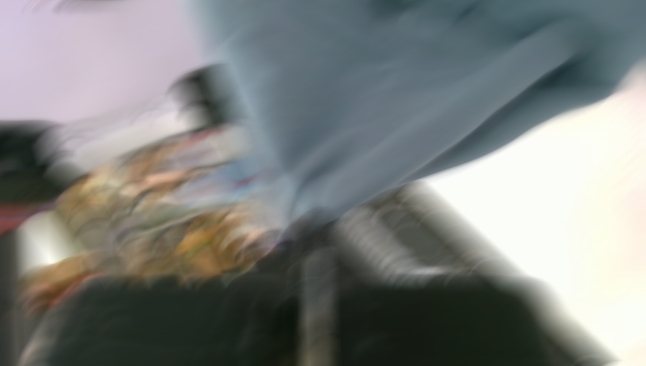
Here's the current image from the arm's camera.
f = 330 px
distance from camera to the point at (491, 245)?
305 millimetres
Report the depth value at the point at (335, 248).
100 millimetres
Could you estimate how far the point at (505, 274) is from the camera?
303 millimetres
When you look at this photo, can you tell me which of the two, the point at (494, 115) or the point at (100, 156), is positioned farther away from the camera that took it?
the point at (100, 156)
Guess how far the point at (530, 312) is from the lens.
32 millimetres
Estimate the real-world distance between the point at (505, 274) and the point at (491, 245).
29 millimetres
